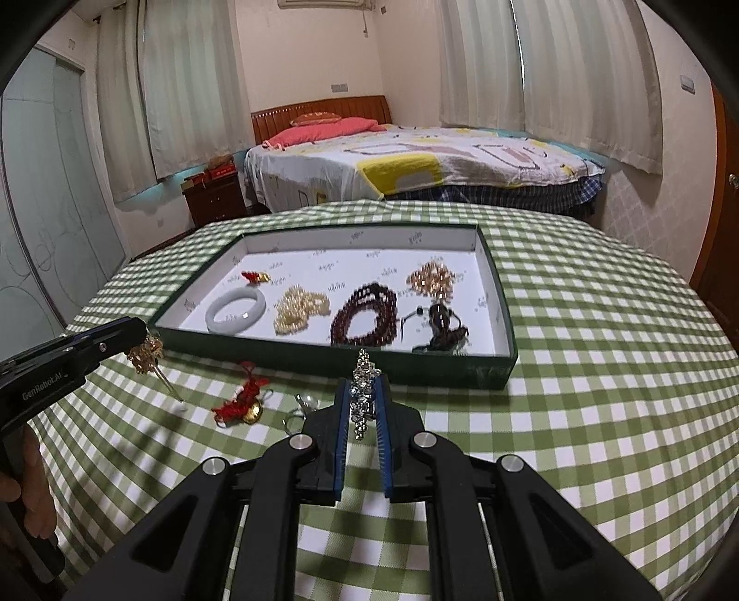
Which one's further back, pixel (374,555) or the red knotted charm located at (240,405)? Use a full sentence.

Checking pixel (374,555) against the red knotted charm located at (240,405), the farther from the camera turns out to be the red knotted charm located at (240,405).

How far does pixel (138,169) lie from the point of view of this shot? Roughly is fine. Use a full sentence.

From the look of it, pixel (138,169) is 153 cm from the camera.

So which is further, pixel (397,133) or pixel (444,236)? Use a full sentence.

Checking pixel (397,133) against pixel (444,236), the farther from the camera turns out to be pixel (397,133).

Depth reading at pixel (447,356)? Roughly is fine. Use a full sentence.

The distance between the lens and pixel (447,356) is 16 cm.

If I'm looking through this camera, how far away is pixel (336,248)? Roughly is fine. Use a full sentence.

In camera coordinates, pixel (336,248) has a depth of 36 cm.

